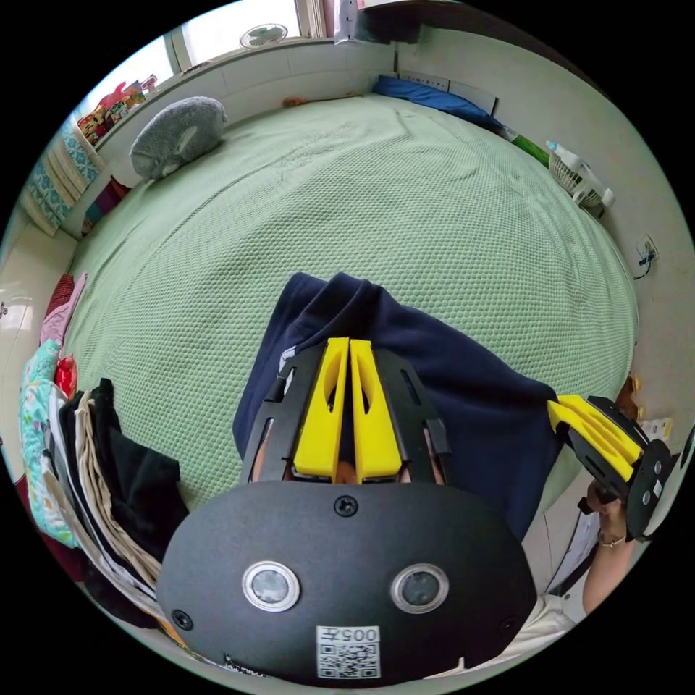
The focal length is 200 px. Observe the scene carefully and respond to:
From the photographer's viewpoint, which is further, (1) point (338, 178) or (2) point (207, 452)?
(1) point (338, 178)

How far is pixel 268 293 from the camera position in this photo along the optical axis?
0.226 m

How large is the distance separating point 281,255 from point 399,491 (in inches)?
10.60

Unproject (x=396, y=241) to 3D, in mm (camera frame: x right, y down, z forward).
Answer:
(60, -142, 232)

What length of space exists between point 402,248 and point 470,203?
0.593 ft

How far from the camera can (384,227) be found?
0.791 ft

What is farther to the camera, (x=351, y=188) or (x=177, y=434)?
(x=351, y=188)

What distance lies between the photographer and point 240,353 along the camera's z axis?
8.26 inches

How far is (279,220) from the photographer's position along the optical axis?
0.807 feet

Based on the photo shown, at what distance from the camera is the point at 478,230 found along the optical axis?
0.228 meters

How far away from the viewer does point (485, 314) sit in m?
0.199

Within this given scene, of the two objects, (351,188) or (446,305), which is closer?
(446,305)

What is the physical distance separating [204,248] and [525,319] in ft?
1.537

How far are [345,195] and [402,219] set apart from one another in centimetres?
9.9

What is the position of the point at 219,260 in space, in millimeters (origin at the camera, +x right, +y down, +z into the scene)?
(-183, -130, 234)

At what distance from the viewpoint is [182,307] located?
22.2 centimetres

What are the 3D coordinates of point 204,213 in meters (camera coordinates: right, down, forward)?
(-0.285, -0.275, 0.280)

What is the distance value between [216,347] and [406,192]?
1.163ft

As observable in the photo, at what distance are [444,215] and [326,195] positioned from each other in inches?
7.18

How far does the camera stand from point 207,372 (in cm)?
20.6

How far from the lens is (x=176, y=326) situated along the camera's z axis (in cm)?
21.6
